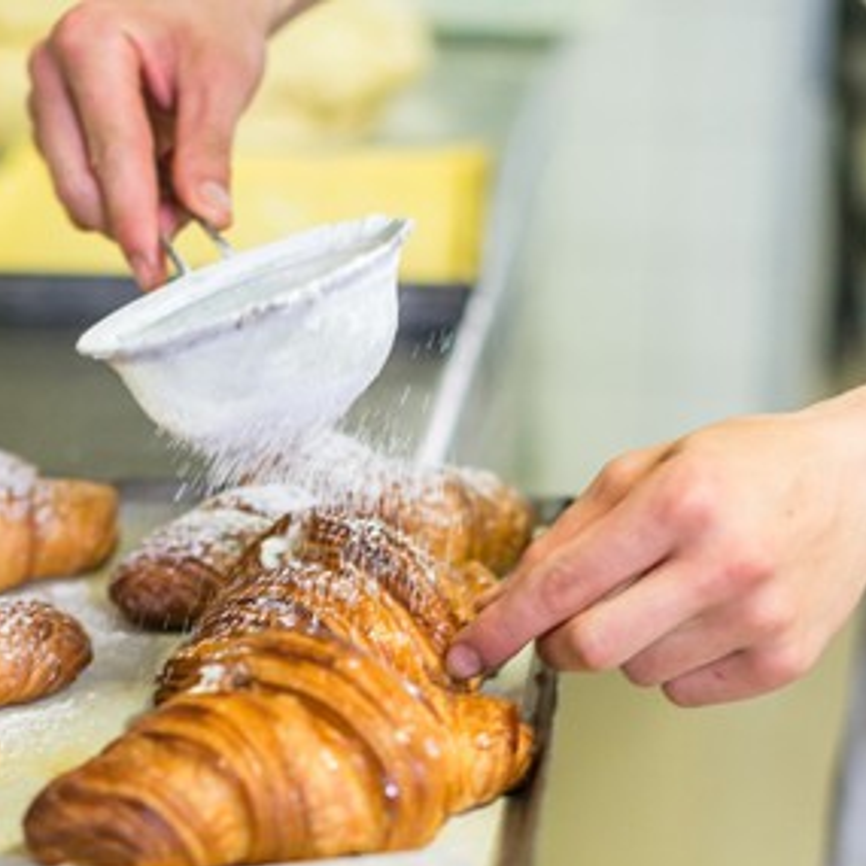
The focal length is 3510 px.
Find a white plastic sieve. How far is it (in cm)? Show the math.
Pixel: (262, 335)
Edges: (132, 390), (396, 281)
Apparent size = √((396 - 132)² + (390 - 281)²) = 286 px
True size ≈ 10.3 cm
Depth = focal length × true size / apparent size = 3510 × 10.3 / 286 = 126.4 cm
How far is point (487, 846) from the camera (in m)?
1.175
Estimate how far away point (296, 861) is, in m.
1.148
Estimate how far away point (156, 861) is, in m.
1.123
